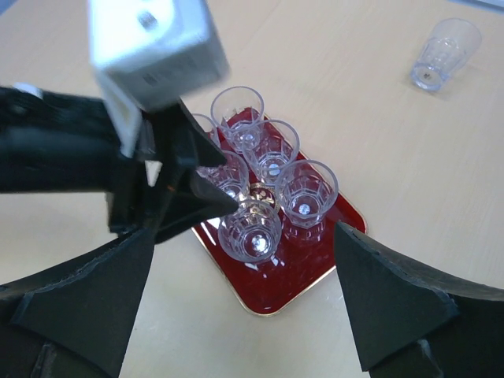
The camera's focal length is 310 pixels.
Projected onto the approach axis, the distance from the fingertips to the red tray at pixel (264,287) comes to 62 mm.
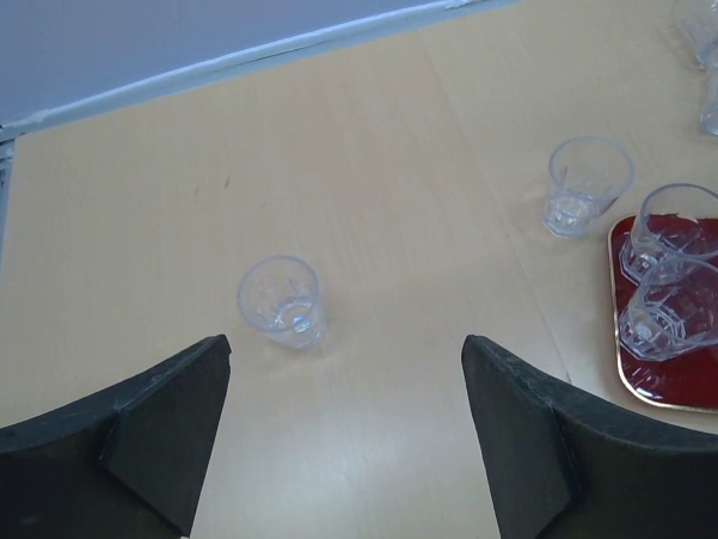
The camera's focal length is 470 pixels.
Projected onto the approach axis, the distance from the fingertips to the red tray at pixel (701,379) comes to 89 mm.
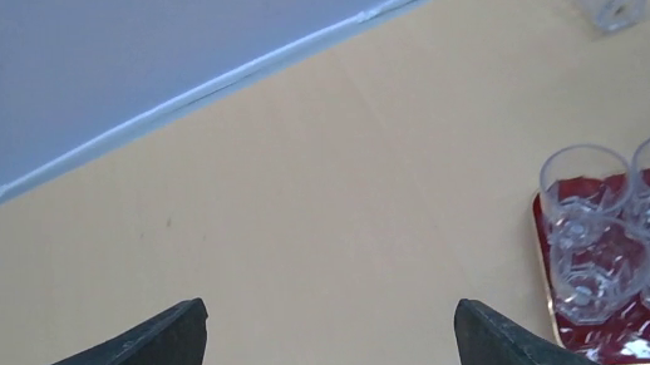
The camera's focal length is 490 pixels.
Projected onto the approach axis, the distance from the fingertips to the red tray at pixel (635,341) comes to 89 mm.
